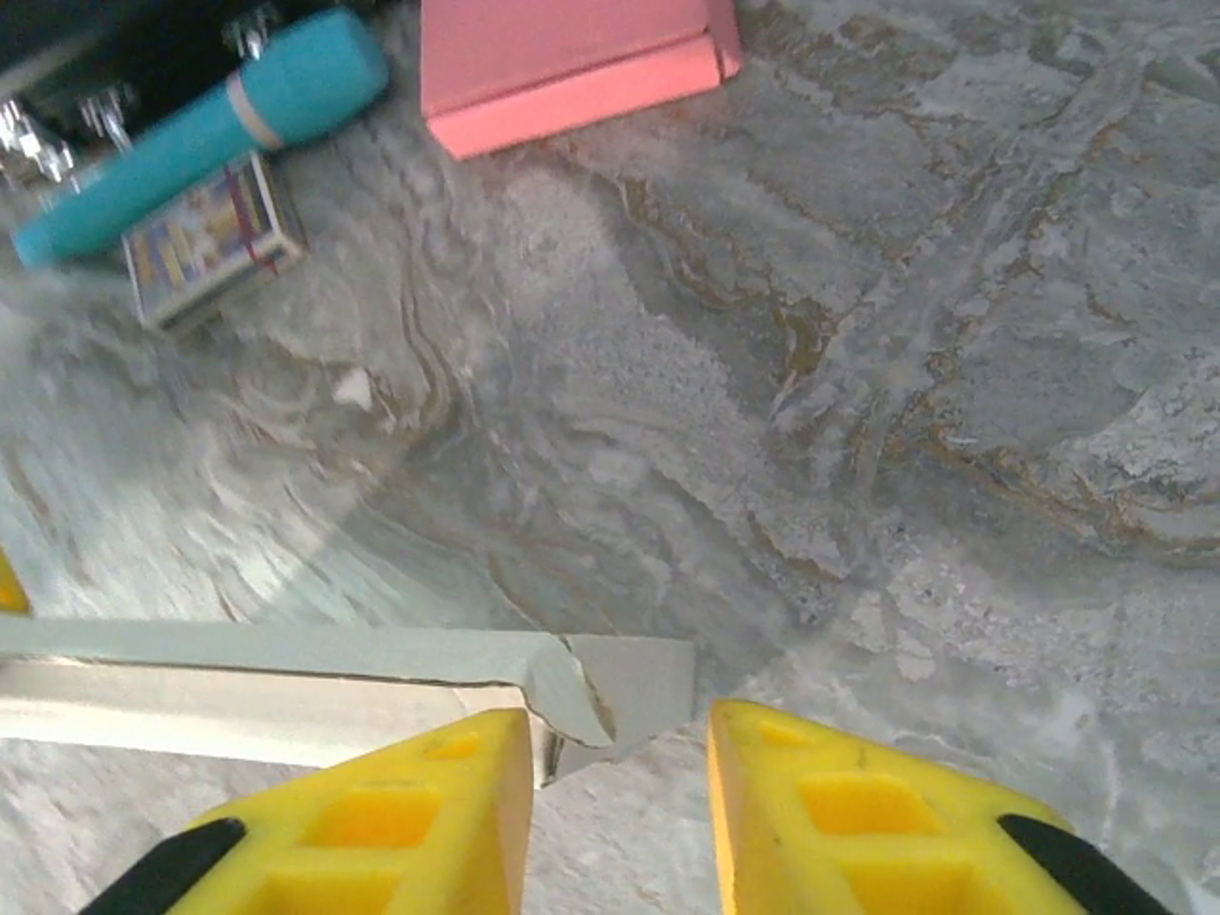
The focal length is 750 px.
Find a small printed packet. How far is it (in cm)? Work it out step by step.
Pixel: (206, 239)
Endpoints: (133, 292), (286, 198)
Size in the image = √((286 − 133)² + (292 − 198)²) = 180 px
Physical size ≈ 9.3 cm
Depth = focal length × physical size / size in the image = 750 × 9.3 / 180 = 38.8 cm
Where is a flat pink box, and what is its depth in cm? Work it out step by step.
Pixel: (572, 58)
Endpoints: (422, 80), (723, 80)
Size in the image = 723 − 422 = 301 px
Physical size ≈ 13.4 cm
Depth = focal length × physical size / size in the image = 750 × 13.4 / 301 = 33.4 cm
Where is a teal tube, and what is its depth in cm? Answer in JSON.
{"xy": [210, 124], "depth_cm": 36.4}
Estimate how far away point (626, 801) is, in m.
0.259
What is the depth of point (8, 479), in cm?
39.4
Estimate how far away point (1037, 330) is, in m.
0.258
